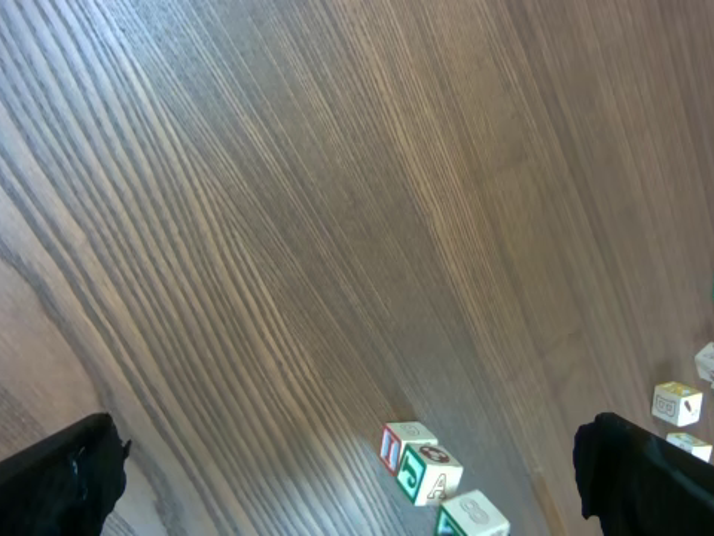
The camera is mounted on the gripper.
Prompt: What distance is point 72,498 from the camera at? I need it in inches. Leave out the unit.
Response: 3.2

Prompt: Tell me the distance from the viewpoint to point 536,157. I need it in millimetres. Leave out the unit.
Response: 374

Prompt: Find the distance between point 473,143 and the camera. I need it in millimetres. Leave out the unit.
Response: 351

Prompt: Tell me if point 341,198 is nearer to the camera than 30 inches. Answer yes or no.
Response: yes

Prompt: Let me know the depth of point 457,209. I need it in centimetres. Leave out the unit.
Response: 35.4

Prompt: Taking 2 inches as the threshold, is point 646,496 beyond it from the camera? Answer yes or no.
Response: yes

